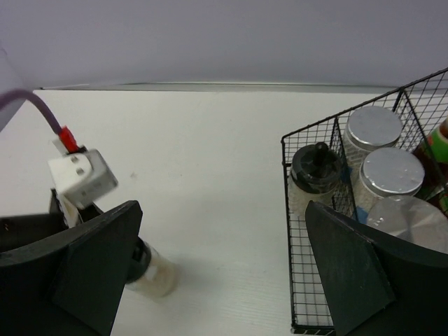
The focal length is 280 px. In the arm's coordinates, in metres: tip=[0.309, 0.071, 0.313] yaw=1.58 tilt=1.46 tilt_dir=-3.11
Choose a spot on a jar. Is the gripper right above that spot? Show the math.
Jar: at (390, 171)
Spot straight below the gripper: (266, 299)
Offset right in the image ~ 0.147 m
Offset up in the image ~ 0.087 m
Image right, in the arm's axes = (cos(yaw), sin(yaw)) = (cos(1.58), sin(1.58)) = (-0.009, 1.000)
Image up, in the arm's axes = (-sin(yaw), cos(yaw)) = (-1.000, -0.009)
Move = offset right * image right + offset up * image up = 0.147 * (-0.009, 1.000) + 0.087 * (-1.000, -0.009) = (-0.088, 0.146) m
Goal = tip + move = (0.309, 0.071) + (-0.088, 0.146) = (0.221, 0.217) m
Length of the move = sqrt((-0.088)**2 + 0.146**2) = 0.170 m
Lined up (within 0.02 m)? 0.170 >= 0.02, so no
